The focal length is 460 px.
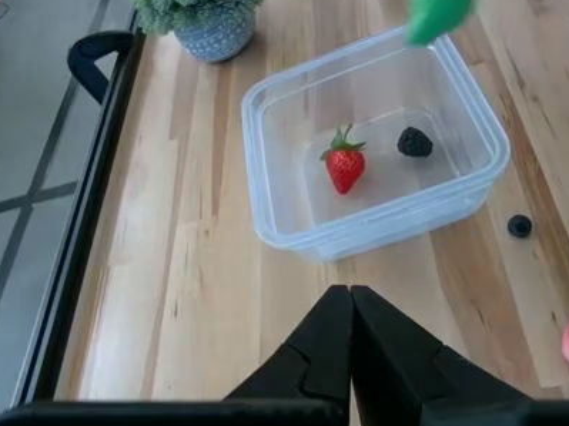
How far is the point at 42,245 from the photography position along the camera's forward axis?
2.027 metres

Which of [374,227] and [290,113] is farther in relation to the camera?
[290,113]

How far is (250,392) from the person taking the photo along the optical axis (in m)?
0.059

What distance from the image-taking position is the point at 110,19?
304.5 centimetres

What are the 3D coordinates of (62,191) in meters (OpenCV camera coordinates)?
(-1.018, -0.096, 2.187)

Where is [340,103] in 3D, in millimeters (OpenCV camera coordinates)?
(49, -95, 403)

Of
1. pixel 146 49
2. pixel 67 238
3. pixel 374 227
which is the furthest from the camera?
pixel 146 49

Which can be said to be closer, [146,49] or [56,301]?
[56,301]

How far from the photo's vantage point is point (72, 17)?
326.2cm

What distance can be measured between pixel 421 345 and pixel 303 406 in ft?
0.142

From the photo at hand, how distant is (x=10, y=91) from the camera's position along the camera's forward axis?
9.784 ft

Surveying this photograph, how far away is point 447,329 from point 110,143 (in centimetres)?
41.6

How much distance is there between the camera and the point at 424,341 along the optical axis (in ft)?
0.242

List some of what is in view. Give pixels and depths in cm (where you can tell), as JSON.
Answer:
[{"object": "blackberry", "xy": [415, 143], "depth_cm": 35.6}, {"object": "strawberry", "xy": [344, 161], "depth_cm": 35.9}, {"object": "small dark berry", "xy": [521, 225], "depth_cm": 29.9}, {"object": "clear tupperware", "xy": [281, 203]}]

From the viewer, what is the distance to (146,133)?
52.6 centimetres

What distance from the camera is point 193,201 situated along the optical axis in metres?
0.437

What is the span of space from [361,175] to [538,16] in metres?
0.218

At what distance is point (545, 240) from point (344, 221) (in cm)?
13.3
